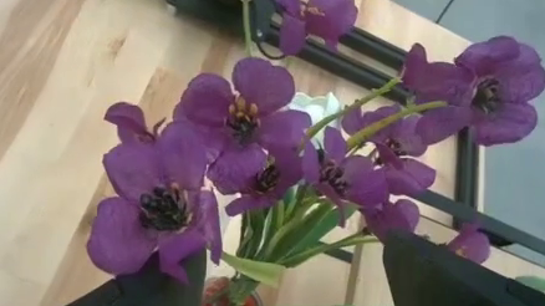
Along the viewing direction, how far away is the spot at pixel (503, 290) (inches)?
3 inches
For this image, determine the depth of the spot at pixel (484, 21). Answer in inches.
87 inches
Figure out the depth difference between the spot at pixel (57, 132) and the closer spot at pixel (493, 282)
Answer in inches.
12 inches
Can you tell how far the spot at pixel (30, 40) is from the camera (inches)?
16 inches
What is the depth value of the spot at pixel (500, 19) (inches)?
90 inches
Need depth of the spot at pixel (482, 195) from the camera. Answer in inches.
20 inches
